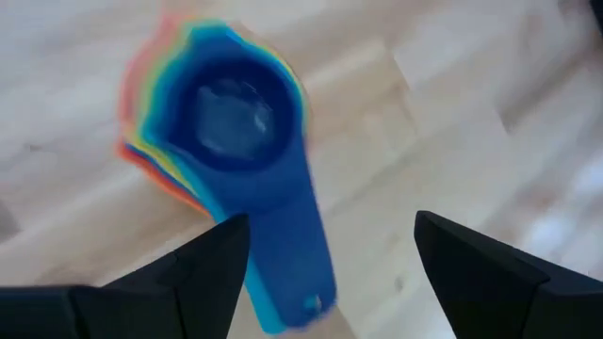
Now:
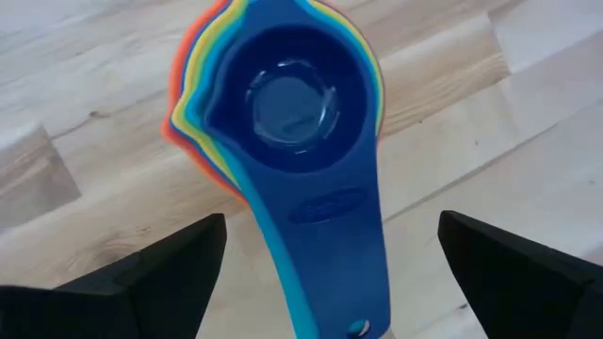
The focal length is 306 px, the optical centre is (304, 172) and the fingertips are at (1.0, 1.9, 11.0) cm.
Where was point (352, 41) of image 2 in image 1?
[278, 65]
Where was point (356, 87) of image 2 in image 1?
[285, 102]
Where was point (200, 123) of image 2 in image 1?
[155, 140]
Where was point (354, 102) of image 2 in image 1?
[284, 115]
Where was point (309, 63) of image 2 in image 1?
[244, 85]
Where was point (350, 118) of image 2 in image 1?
[282, 128]
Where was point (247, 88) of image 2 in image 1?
[194, 108]
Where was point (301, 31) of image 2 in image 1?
[236, 59]
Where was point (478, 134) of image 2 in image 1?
[388, 138]
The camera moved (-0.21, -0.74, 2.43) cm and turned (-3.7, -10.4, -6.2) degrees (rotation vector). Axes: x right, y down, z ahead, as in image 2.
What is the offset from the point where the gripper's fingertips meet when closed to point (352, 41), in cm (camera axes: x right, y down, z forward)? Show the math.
In image 1: (278, 65)
Lens distortion: small
Without the rotation = (278, 65) rotated by (3.7, 10.4, 6.2) degrees = (347, 43)
Disparity in x = 347 - 352 = -5 px, too small to triangulate
Estimated depth ≈ 11.0 cm
Right of the camera = (x - centre x) * depth / focal length = (352 - 304) * 11.0 / 306 = 1.7 cm
Down from the camera = (y - centre y) * depth / focal length = (41 - 172) * 11.0 / 306 = -4.7 cm
Offset = (right, down, depth) - fingertips = (1.7, -4.7, 11.0) - (1.0, 1.9, 11.0) = (0.7, -6.6, 0.0) cm
Between the fingers? no
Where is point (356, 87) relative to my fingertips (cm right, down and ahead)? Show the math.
In image 1: (285, 102)
Lens distortion: small
Without the rotation = (285, 102) rotated by (3.7, 10.4, 6.2) degrees = (350, 82)
Disparity in x = 350 - 356 = -6 px, too small to triangulate
Estimated depth ≈ 11.3 cm
Right of the camera = (x - centre x) * depth / focal length = (356 - 304) * 11.3 / 306 = 1.9 cm
Down from the camera = (y - centre y) * depth / focal length = (87 - 172) * 11.3 / 306 = -3.1 cm
Offset = (right, down, depth) - fingertips = (1.9, -3.1, 11.3) - (1.0, 1.9, 11.0) = (0.9, -5.0, 0.3) cm
Between the fingers? no
